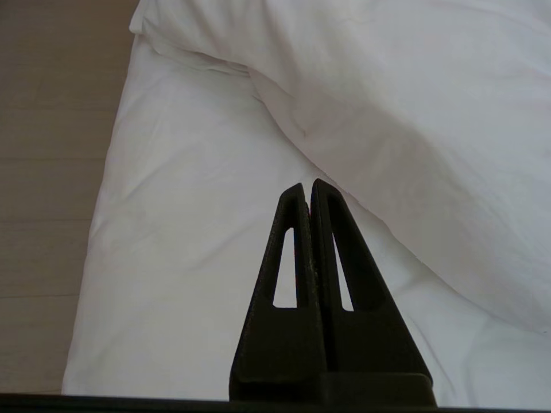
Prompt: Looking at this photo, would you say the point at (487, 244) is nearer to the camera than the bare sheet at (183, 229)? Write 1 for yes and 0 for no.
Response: 1

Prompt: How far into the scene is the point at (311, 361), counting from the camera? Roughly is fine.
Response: 0.07 metres

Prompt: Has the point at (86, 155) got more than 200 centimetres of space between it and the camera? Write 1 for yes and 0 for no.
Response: 0

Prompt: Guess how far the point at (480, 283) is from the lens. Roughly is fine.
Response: 0.28 metres

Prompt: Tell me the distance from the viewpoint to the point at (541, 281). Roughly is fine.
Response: 0.26 metres

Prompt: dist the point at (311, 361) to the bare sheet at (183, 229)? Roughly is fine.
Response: 0.26 metres

